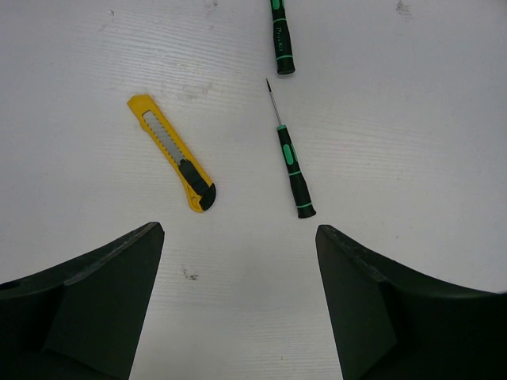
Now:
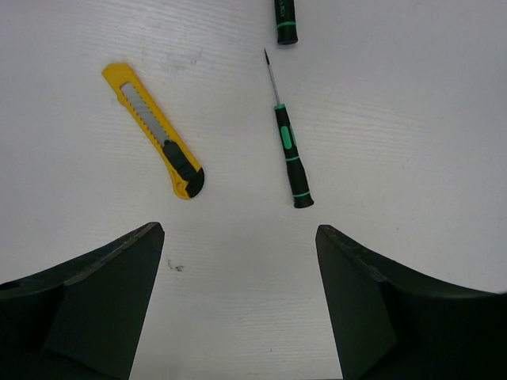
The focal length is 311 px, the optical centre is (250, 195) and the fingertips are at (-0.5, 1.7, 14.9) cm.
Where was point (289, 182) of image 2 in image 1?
[292, 194]
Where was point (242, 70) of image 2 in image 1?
[248, 97]
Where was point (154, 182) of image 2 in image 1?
[171, 197]
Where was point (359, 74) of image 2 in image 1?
[351, 96]
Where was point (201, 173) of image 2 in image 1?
[213, 188]
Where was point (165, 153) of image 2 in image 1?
[181, 171]
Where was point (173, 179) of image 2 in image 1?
[188, 194]
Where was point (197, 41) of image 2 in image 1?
[208, 74]
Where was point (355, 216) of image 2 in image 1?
[355, 225]
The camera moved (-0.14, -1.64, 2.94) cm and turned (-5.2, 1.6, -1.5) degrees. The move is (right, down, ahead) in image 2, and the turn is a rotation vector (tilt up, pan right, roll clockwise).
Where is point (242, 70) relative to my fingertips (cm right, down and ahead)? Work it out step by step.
Match in image 1: (248, 97)
Lens distortion: small
Corrected for the turn = (248, 97) rotated by (5.2, -1.6, 1.5) degrees = (242, 65)
Shift in y = 65 − 70 = -5 px, too small to triangulate
Depth by eye ≈ 26.9 cm
Right of the camera = (x − centre x) × depth ÷ focal length = (242 − 250) × 26.9 ÷ 311 = -0.7 cm
Down from the camera = (y − centre y) × depth ÷ focal length = (70 − 195) × 26.9 ÷ 311 = -10.8 cm
Offset = (right, down, depth) − fingertips = (-0.7, -10.8, 26.9) − (-0.5, 1.7, 14.9) = (-0.2, -12.5, 12.0) cm
Between the fingers? no
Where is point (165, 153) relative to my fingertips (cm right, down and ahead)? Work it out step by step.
Match in image 1: (181, 171)
Lens distortion: small
Corrected for the turn = (181, 171) rotated by (5.2, -1.6, 1.5) degrees = (172, 140)
Shift in y = 140 − 153 = -13 px
Pixels from centre = 140 − 195 = -55 px
Depth = (focal length × move down − pixels from centre × move ahead) ÷ shift = (311 × (-1.64) − (-55) × 2.94) ÷ (-13) = (-510.04 − (-161.7)) ÷ (-13) = -348.34 ÷ (-13) = 26.8 cm
Right of the camera = (x − centre x) × depth ÷ focal length = (165 − 250) × 26.8 ÷ 311 = -7.3 cm
Down from the camera = (y − centre y) × depth ÷ focal length = (153 − 195) × 26.8 ÷ 311 = -3.6 cm
Offset = (right, down, depth) − fingertips = (-7.3, -3.6, 26.8) − (-0.5, 1.7, 14.9) = (-6.8, -5.3, 11.9) cm
Between the fingers? no
